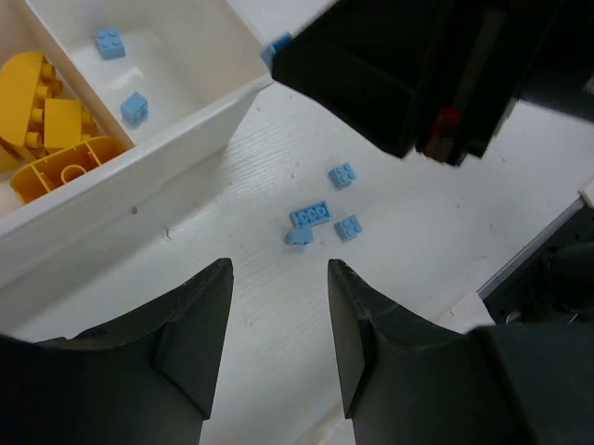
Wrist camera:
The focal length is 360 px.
Laterally, the tiny light-blue brick @ (308, 217) lies away from the gripper tips by 1.4 cm to the right.
Compared with the fingertips, the small blue lego @ (109, 44) sits off to the side by 13.0 cm to the left.
The along-axis distance from the fingertips to the tiny light-blue brick @ (308, 217) works out to 10.9 cm.
The small blue lego @ (109, 44) lies ahead of the gripper tips, along the gripper axis, by 18.6 cm.
